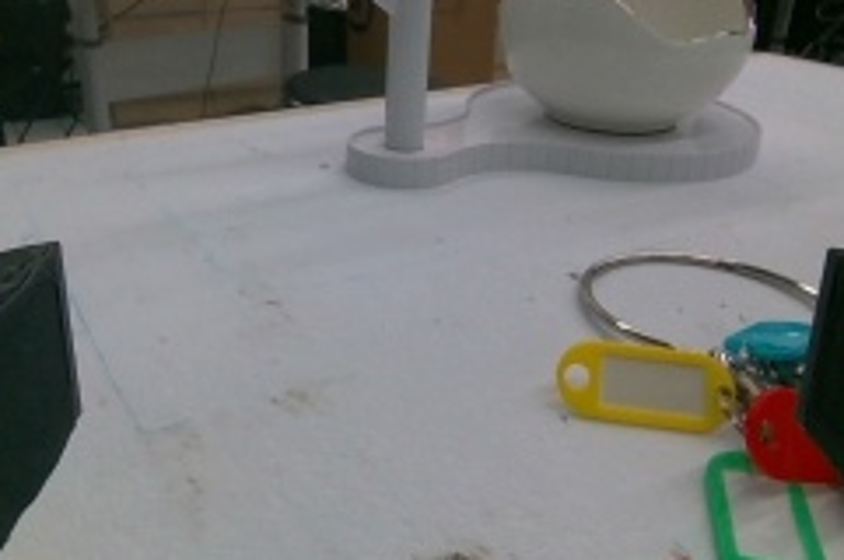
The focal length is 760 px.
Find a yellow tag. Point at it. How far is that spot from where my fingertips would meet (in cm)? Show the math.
Where the fingertips would meet: pixel (425, 285), depth ~ 11.4 cm
Yellow tag: pixel (632, 383), depth ~ 21.7 cm
Forward = object depth - fingertip depth = 21.7 - 11.4 = 10.3 cm
Right of the fingertips ~ 6.8 cm
Down from the fingertips ~ 3.5 cm
Distance = sqrt(forward**2 + right**2 + down**2) = sqrt(10.3**2 + 6.8**2 + 3.5**2) = 12.8 cm
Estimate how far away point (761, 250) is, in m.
0.32
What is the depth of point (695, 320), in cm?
26.4
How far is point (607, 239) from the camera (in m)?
0.33
